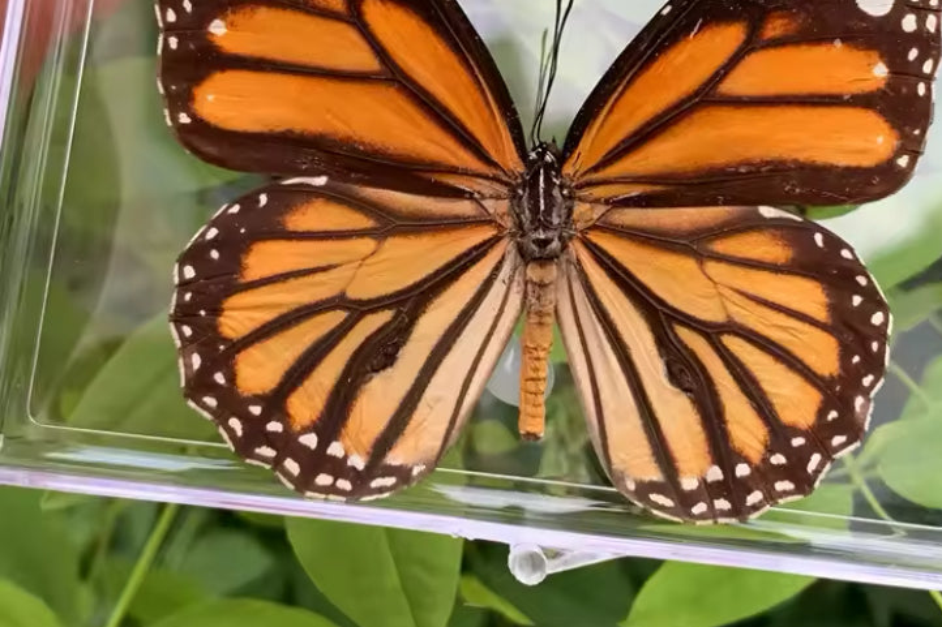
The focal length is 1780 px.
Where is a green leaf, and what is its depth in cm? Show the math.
Pixel: (706, 597)
Opposite edges: (630, 610), (812, 580)
Apparent span = √((812 - 630)² + (610 - 580)²) = 184 px
Physical span ≈ 2.0 cm
Depth = focal length × physical span / apparent span = 1780 × 2.0 / 184 = 19.3 cm
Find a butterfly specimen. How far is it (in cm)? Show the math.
Pixel: (538, 226)
Opposite edges: (172, 128), (896, 187)
Apparent span = √((896 - 172)² + (187 - 128)²) = 726 px
Physical span ≈ 7.3 cm
Depth = focal length × physical span / apparent span = 1780 × 7.3 / 726 = 17.9 cm
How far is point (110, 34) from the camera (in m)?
0.20
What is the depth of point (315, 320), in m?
0.18
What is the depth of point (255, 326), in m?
0.18
